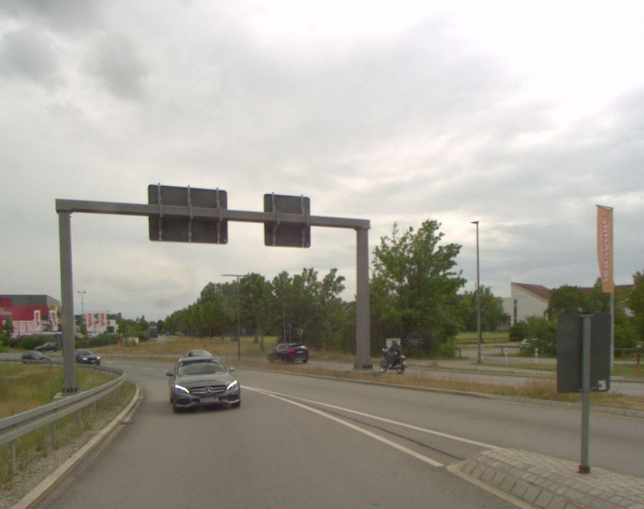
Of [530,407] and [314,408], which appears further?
[314,408]

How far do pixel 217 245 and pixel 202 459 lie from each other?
12809mm

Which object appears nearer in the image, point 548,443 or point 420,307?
point 548,443

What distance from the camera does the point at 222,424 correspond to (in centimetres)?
1059

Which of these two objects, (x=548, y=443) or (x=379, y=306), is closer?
(x=548, y=443)

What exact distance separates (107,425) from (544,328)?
3910 cm

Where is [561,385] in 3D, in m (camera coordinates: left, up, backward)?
(-2.21, -1.21, -4.57)

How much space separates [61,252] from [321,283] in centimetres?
3771

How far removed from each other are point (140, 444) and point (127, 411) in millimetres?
5228

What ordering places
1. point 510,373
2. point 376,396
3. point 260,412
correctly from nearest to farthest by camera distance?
point 260,412
point 376,396
point 510,373

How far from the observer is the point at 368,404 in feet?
41.8

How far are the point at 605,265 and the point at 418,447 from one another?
67.9 ft

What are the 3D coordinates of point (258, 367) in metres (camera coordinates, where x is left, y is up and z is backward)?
(4.21, -7.24, -31.18)

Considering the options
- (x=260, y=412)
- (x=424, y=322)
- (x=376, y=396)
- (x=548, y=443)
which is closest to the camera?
(x=548, y=443)

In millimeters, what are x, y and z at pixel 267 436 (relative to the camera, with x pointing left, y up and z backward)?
(1058, -3437, -8924)

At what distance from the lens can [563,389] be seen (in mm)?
4494

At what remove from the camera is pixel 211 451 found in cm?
769

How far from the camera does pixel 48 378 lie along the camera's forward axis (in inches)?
1596

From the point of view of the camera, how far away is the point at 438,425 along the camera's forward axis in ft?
30.6

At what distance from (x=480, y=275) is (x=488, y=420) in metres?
20.5

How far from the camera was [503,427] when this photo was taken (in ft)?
29.4

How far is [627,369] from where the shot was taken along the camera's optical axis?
2578 cm

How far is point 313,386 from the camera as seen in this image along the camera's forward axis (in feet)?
60.9
